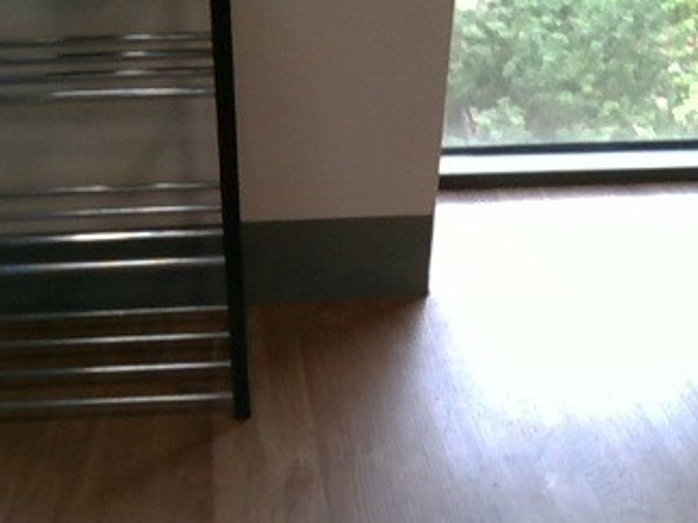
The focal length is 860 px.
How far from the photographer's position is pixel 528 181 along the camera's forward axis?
4.911 feet

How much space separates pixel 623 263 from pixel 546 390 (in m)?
0.351

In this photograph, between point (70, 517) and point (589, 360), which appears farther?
point (589, 360)

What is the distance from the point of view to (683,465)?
0.873 m

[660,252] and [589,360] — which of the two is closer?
[589,360]

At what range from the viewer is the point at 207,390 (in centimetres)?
94.4

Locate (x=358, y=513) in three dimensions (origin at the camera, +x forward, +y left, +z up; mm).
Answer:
(791, -9, -236)

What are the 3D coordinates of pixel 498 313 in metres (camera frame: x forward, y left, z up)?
(1.118, -0.190, -0.068)

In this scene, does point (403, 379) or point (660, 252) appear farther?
point (660, 252)

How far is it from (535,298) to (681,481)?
35.5cm

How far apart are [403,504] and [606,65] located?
99.4 centimetres

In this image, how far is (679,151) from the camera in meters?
1.597

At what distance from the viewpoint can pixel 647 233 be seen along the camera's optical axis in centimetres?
133.8

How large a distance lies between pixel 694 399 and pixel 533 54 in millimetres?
733

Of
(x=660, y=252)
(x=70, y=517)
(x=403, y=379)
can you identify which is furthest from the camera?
(x=660, y=252)

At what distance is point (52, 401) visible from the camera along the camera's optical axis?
0.891 m

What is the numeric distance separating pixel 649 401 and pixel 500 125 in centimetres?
70.3

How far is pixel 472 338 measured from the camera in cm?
106.3

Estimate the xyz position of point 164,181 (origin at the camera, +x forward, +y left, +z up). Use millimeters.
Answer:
(1029, 222, 95)

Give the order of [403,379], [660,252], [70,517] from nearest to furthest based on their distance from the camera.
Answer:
[70,517]
[403,379]
[660,252]

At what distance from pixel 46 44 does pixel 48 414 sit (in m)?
0.385

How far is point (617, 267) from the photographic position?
1.237m

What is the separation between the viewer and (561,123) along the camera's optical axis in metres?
1.561
